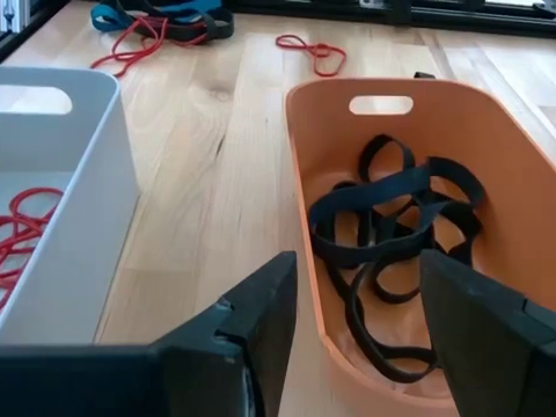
[request] To place the white basket at pixel (15,152) at the orange basket at pixel (546,249), which direction across the image would it travel, left or right?
[reply] right
[request] In the image, does the white basket at pixel (15,152) appear up or down from the orange basket at pixel (546,249)?
[reply] up
